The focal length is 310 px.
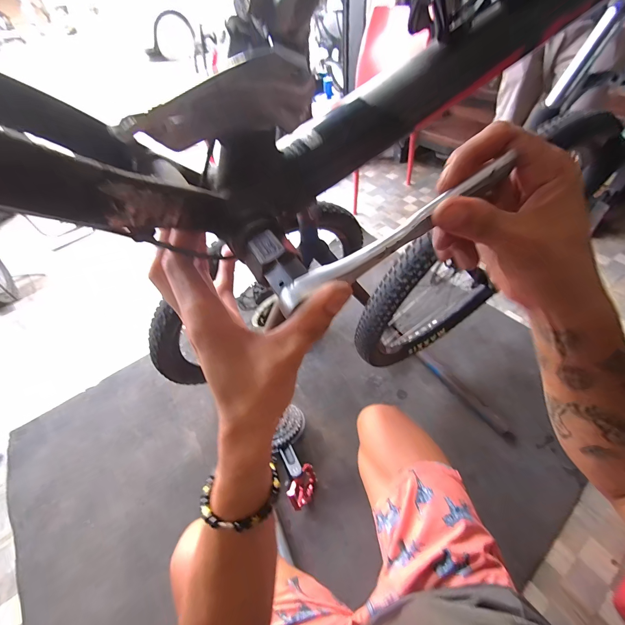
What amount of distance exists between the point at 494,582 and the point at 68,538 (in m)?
1.04

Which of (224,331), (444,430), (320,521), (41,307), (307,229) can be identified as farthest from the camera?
(41,307)

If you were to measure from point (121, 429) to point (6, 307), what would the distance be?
3.598ft

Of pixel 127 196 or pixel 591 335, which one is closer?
pixel 127 196

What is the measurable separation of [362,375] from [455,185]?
0.96 m

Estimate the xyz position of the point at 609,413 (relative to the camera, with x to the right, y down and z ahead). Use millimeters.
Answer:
(252, 86, 259)

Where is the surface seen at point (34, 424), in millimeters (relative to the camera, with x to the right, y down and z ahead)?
(-1031, 415, 1135)

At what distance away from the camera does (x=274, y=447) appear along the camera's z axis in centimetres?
88.8

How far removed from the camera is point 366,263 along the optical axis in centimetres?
19.6

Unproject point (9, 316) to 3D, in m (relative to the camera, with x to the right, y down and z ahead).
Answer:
(-1.536, 0.022, 1.548)

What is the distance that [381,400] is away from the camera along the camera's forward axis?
41.23 inches

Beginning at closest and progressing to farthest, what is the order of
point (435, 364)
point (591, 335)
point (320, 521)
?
point (591, 335) < point (320, 521) < point (435, 364)

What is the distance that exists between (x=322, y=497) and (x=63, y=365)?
1.42 metres

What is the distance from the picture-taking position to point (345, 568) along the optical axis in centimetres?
75.9

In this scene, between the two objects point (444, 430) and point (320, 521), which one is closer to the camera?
point (320, 521)

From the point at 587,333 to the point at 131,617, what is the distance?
1165 millimetres

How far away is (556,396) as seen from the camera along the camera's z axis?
0.28 meters

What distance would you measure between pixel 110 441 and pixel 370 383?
0.92 meters

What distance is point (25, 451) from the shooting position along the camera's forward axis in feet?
3.50

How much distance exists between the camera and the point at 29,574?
2.619 ft

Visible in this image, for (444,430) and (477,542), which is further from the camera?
(444,430)

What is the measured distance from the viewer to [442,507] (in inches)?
21.09

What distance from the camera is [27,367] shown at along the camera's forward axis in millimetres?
1432
